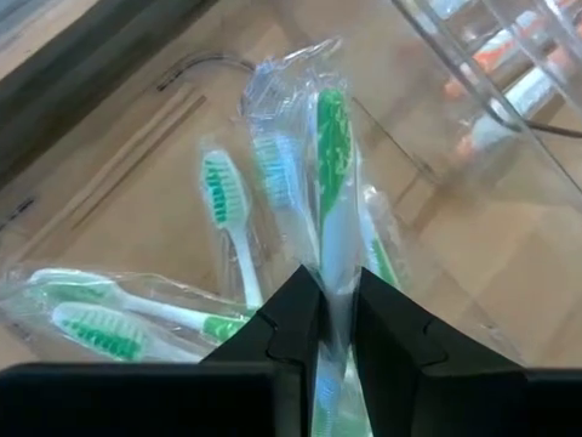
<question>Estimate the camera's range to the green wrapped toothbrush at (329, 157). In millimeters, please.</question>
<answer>Maybe 101 millimeters.</answer>
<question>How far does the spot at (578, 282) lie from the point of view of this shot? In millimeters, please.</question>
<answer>It's 201 millimeters away.</answer>
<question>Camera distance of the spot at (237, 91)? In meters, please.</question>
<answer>Looks like 0.165 meters.</answer>
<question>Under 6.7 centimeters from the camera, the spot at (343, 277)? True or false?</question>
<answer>false</answer>
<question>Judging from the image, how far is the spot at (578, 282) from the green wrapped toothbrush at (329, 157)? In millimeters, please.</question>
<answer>Around 180 millimeters, point to point.</answer>
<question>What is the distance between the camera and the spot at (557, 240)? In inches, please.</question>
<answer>7.8 inches, roughly.</answer>
